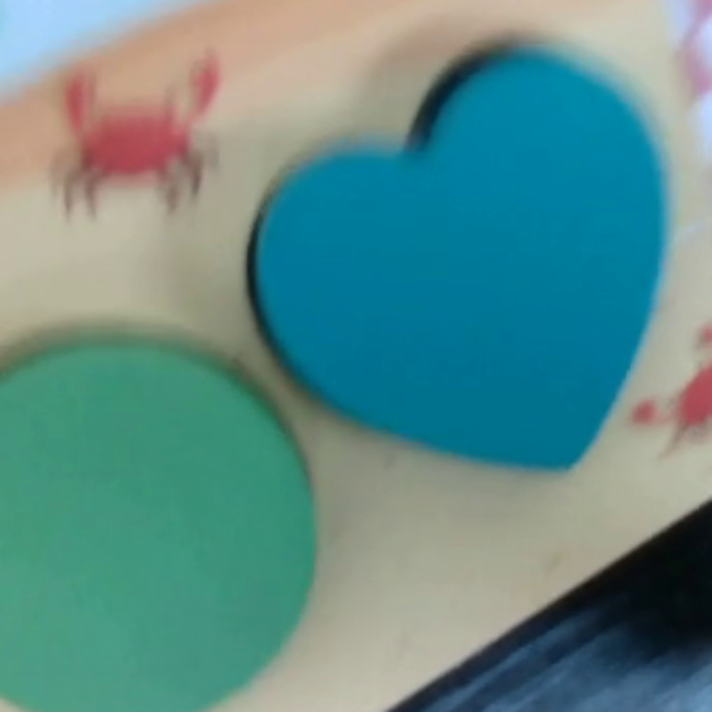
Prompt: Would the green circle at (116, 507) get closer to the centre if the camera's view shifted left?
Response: yes

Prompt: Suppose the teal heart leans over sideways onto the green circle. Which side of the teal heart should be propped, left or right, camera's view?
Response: left

